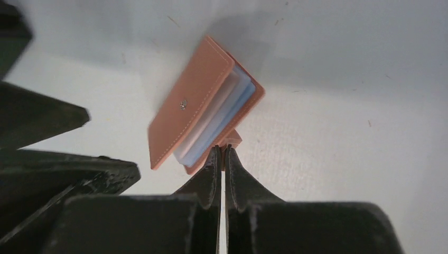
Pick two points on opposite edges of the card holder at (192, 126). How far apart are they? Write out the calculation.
Actual size: about 9.0 cm
Edge pixels: (178, 160), (238, 63)
Apparent size = sqrt((238 - 178)^2 + (160 - 63)^2) = 114 px
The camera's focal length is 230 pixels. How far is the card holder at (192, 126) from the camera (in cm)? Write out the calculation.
Distance = focal length * actual size / apparent size = 230 * 9.0 / 114 = 18.2 cm
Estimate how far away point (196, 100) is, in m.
0.168
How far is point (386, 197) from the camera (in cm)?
21.5
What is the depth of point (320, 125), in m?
0.210
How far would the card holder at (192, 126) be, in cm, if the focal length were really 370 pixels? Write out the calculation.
Distance = focal length * actual size / apparent size = 370 * 9.0 / 114 = 29.2 cm
